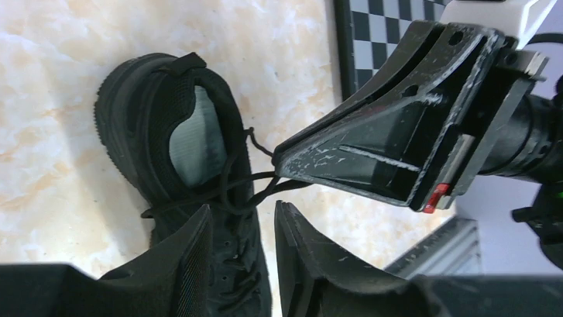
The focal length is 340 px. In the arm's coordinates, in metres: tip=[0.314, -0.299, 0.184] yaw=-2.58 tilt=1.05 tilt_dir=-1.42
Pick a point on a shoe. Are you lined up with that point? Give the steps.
Shoe: at (161, 132)
Going straight down, the gripper lands at: (176, 202)
Offset right in the image ≈ -0.015 m
Offset up in the image ≈ 0.042 m
Image right, in the arm's axes = (cos(yaw), sin(yaw)) = (cos(-2.58), sin(-2.58)) = (-0.846, -0.533)
Image up, in the arm's axes = (-sin(yaw), cos(yaw)) = (0.533, -0.846)
Move = offset right * image right + offset up * image up = -0.015 * (-0.846, -0.533) + 0.042 * (0.533, -0.846) = (0.035, -0.028) m
New position = tip + move = (0.314, -0.299) + (0.035, -0.028) = (0.349, -0.327) m
Length of the move = sqrt(0.035^2 + (-0.028)^2) = 0.045 m
Lined up (within 0.02 m)? 0.045 >= 0.02, so no
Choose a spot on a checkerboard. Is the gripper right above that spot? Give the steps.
Checkerboard: at (378, 6)
Going straight down, the gripper lands at: (176, 202)
Offset right in the image ≈ 0.304 m
Offset up in the image ≈ 0.251 m
Image right, in the arm's axes = (cos(yaw), sin(yaw)) = (cos(-2.58), sin(-2.58)) = (-0.846, -0.533)
Image up, in the arm's axes = (-sin(yaw), cos(yaw)) = (0.533, -0.846)
Move = offset right * image right + offset up * image up = 0.304 * (-0.846, -0.533) + 0.251 * (0.533, -0.846) = (-0.123, -0.374) m
New position = tip + move = (0.314, -0.299) + (-0.123, -0.374) = (0.191, -0.673) m
Length of the move = sqrt((-0.123)^2 + (-0.374)^2) = 0.394 m
Lined up (within 0.02 m)? 0.394 >= 0.02, so no
